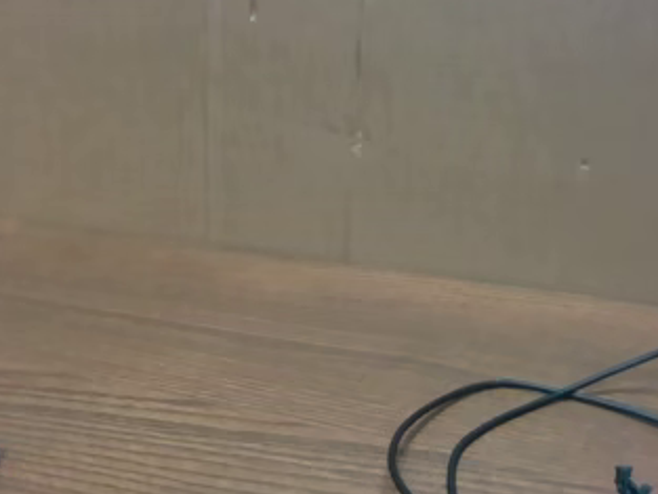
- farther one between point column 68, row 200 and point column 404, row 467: point column 68, row 200
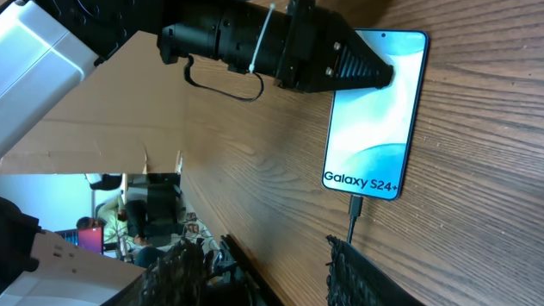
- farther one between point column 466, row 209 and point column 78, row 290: point column 78, row 290
